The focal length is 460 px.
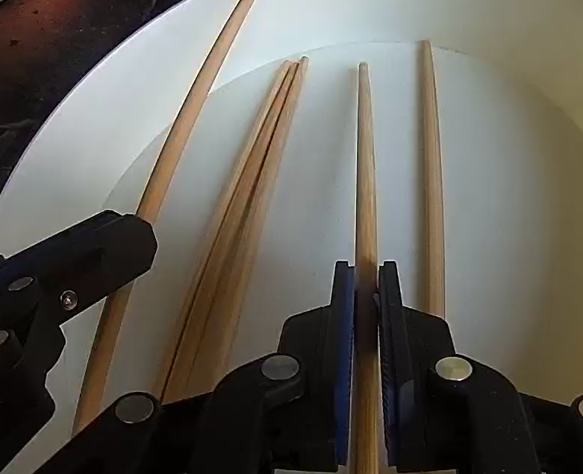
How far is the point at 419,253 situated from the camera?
0.165 meters

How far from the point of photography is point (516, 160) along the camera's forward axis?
0.166 metres

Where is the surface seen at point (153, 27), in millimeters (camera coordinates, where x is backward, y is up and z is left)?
(-220, 108, 78)

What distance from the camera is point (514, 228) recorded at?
0.507 feet

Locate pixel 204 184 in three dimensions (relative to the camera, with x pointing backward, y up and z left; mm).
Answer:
(-222, 25, 43)

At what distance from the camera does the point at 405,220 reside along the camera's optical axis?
17.4 centimetres

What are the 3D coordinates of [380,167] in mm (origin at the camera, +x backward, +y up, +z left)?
(-189, 29, -37)

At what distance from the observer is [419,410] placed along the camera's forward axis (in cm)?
7.4

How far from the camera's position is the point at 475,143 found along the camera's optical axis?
176 mm

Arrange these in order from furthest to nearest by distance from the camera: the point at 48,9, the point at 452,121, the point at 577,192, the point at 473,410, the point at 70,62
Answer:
the point at 70,62, the point at 48,9, the point at 452,121, the point at 577,192, the point at 473,410

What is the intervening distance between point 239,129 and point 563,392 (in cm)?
19.0

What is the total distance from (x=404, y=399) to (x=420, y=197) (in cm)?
11.5

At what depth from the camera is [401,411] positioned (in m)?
0.073

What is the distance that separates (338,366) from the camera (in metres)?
0.082

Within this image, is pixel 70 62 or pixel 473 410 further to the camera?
pixel 70 62

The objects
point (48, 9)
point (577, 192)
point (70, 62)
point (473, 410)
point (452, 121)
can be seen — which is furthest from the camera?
point (70, 62)

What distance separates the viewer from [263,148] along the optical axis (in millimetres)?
214

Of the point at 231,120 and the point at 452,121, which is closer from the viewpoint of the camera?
the point at 452,121

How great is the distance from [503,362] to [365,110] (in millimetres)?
123

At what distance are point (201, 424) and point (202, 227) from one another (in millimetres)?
146

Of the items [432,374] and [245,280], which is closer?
[432,374]

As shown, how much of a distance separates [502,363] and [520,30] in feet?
0.440
